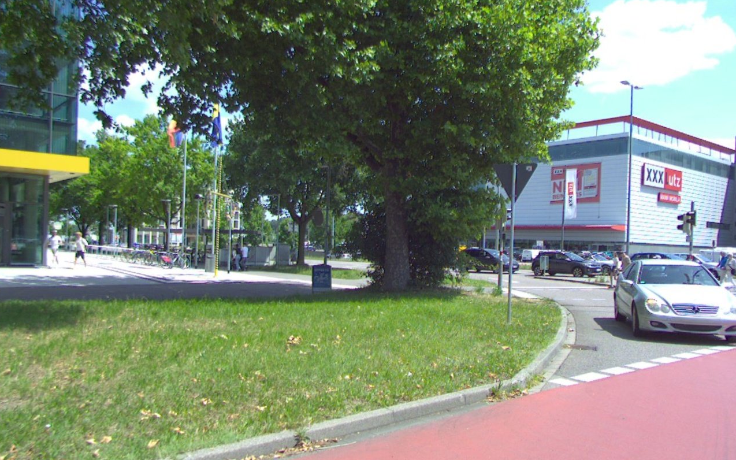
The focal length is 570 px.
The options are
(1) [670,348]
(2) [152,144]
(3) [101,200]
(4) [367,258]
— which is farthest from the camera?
(3) [101,200]

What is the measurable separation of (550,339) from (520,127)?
7.56 m

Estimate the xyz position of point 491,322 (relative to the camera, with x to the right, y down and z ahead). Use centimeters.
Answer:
(222, 160, 1044)

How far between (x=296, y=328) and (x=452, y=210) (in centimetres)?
767

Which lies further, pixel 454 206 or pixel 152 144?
pixel 152 144

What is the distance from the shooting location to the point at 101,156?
213 ft

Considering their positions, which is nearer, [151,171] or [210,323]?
[210,323]

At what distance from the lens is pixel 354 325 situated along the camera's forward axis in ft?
27.8

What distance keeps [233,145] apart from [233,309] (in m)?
26.2

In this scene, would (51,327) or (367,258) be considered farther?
(367,258)

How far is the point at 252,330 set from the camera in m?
7.74

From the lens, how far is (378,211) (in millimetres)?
18028

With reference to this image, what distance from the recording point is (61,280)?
21.5m

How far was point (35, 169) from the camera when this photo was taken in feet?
83.6

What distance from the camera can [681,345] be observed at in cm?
963

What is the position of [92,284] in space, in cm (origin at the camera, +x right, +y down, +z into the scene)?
(-1011, 194, 2050)

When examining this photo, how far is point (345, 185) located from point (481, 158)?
59.6 ft

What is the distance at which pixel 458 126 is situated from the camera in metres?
14.2

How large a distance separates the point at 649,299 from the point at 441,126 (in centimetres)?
714

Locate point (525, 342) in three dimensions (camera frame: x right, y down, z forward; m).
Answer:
(2.30, 1.60, 8.50)

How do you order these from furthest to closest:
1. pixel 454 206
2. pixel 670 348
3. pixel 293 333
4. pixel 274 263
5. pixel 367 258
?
pixel 274 263 > pixel 367 258 > pixel 454 206 > pixel 670 348 > pixel 293 333

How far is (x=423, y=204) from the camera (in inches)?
622

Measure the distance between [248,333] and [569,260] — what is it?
30.3 m
